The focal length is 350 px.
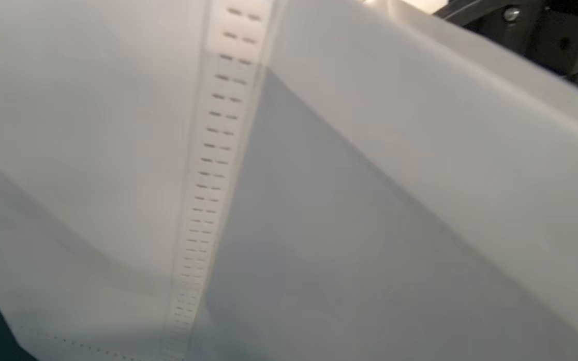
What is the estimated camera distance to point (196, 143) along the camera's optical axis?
0.262ft

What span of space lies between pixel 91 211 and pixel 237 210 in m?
0.04

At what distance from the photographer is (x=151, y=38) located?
0.06 m

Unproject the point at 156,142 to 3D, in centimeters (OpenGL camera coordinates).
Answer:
(-3.1, 0.8, -8.0)

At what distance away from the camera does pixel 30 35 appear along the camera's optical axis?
2.51 inches

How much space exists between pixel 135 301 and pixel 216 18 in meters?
0.10

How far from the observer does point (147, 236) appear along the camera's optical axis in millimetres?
103

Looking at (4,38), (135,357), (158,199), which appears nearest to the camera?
(4,38)

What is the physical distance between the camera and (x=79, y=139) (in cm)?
8.0

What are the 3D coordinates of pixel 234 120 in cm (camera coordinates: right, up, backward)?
(-1.2, 1.2, -7.5)

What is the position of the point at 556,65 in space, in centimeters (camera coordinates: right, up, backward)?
(15.3, 6.1, -20.5)

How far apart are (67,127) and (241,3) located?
0.05m

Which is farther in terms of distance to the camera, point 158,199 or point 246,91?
point 158,199

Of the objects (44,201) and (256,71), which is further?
(44,201)

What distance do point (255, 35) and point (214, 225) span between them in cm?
5.2

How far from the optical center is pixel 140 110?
0.07 meters

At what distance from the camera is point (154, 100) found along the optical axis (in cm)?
7.2

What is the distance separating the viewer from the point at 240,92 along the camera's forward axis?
0.233 ft

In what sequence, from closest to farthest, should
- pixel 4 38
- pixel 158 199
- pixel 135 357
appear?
pixel 4 38 < pixel 158 199 < pixel 135 357

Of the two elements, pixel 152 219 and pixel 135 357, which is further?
pixel 135 357

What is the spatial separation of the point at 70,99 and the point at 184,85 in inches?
0.99

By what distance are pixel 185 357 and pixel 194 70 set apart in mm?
128

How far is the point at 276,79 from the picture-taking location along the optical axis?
0.07m
